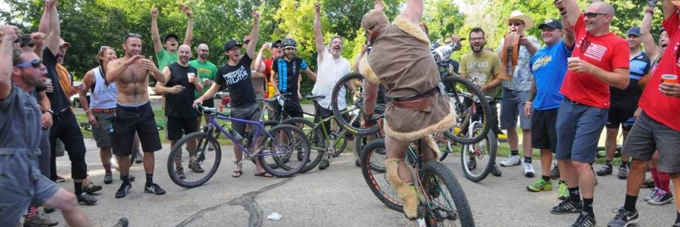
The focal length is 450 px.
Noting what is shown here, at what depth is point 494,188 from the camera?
5266 mm

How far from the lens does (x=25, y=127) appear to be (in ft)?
9.53

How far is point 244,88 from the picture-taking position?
6.31 m

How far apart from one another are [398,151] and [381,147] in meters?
0.86

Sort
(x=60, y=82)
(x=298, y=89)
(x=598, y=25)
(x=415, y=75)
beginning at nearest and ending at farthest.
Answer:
(x=415, y=75)
(x=598, y=25)
(x=60, y=82)
(x=298, y=89)

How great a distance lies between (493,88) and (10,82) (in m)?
5.28

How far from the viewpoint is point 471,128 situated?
17.8ft

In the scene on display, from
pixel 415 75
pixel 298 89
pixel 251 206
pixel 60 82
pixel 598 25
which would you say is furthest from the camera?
pixel 298 89

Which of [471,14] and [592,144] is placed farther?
[471,14]

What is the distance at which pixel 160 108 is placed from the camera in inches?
984

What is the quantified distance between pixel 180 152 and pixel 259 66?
2.82m

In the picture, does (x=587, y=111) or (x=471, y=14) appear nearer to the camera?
(x=587, y=111)

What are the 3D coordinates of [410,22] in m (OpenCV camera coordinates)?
(0.52, -0.66, 3.30)

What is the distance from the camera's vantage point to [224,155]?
7.92 metres

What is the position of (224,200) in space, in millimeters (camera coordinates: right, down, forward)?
(-1274, 959, 4961)

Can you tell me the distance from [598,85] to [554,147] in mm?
1229

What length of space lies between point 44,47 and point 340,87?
10.9 ft

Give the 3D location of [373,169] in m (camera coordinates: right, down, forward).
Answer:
(0.34, 0.57, 4.57)

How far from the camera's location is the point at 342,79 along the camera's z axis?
5.64 m

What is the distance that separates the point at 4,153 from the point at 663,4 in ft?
16.2

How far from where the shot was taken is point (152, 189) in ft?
17.7

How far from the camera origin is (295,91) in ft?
23.1
